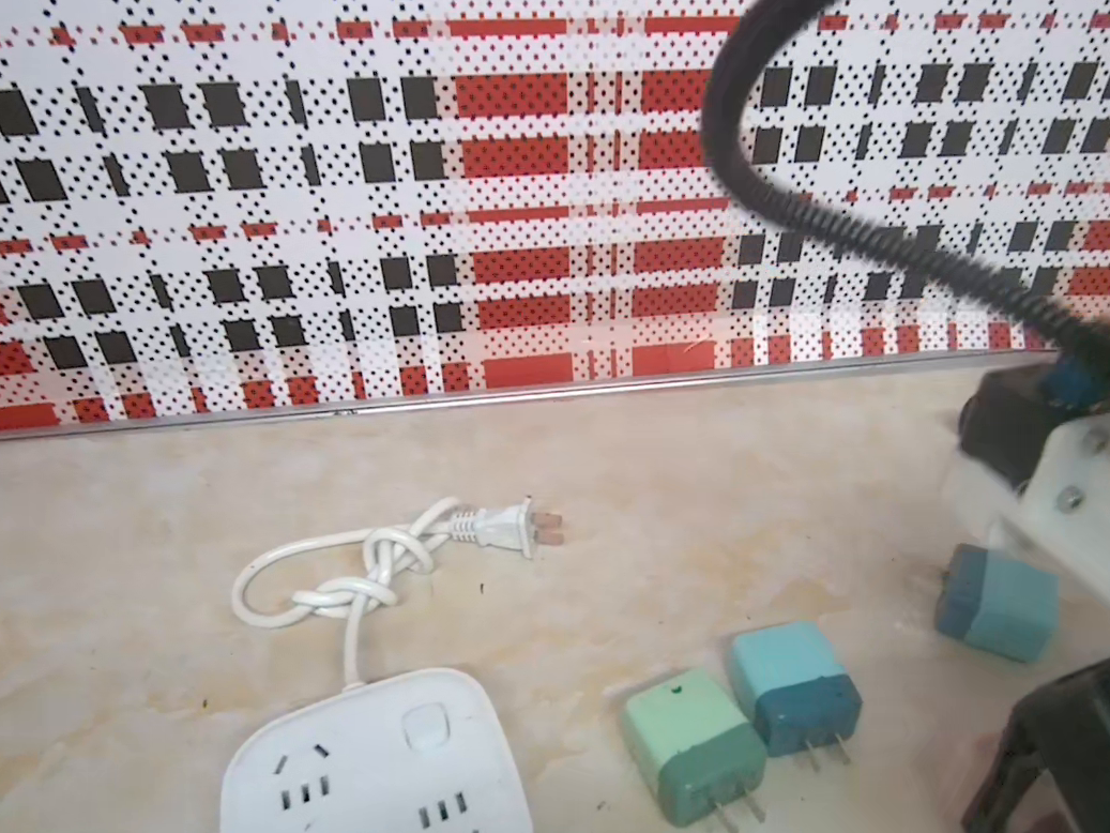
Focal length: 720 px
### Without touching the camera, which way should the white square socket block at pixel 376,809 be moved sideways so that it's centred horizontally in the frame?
right

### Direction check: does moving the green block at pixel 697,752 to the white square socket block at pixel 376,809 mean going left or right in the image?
left

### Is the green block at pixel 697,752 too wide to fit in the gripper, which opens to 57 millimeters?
no

